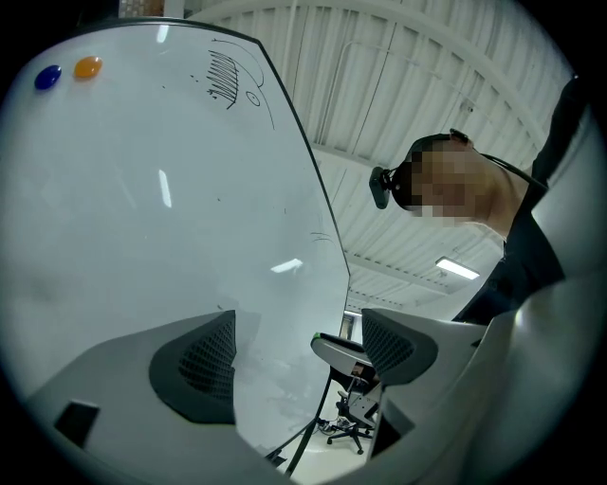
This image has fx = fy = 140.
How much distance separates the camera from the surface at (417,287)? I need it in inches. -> 110.7 inches
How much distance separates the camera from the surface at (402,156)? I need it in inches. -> 46.3 inches
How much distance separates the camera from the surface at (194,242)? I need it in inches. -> 5.2 inches
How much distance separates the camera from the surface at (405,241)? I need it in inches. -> 80.2 inches
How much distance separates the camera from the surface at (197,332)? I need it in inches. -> 1.9 inches
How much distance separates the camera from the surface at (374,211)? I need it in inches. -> 72.0 inches
